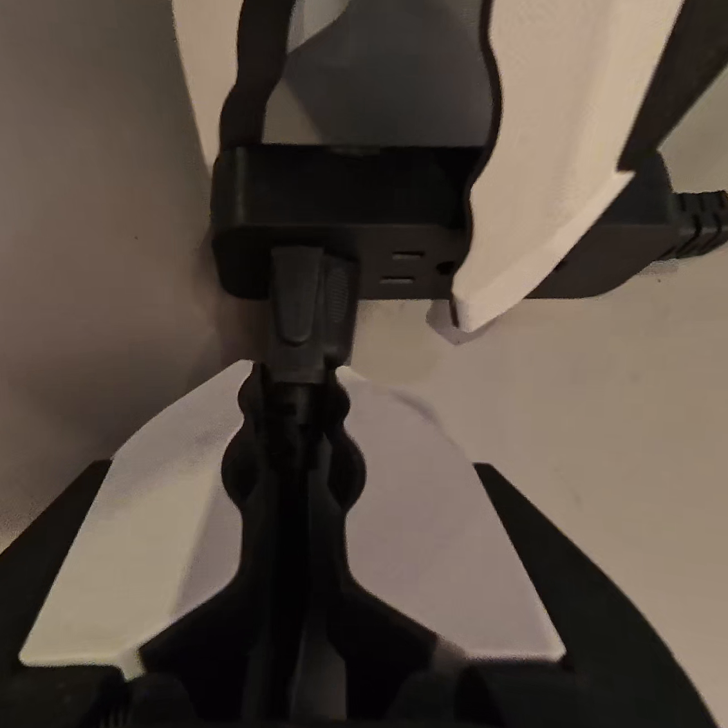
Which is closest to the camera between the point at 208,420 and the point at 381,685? The point at 208,420 sits closer.
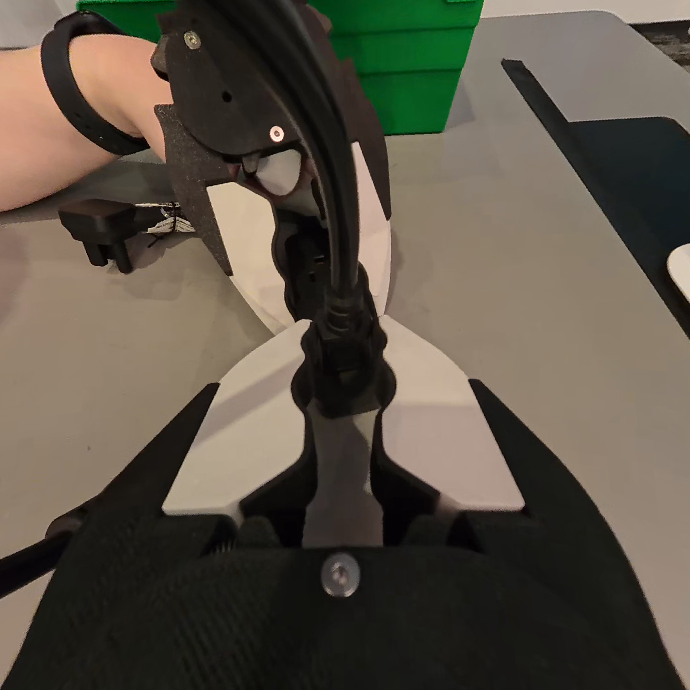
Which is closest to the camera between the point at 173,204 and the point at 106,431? The point at 106,431 sits closer.
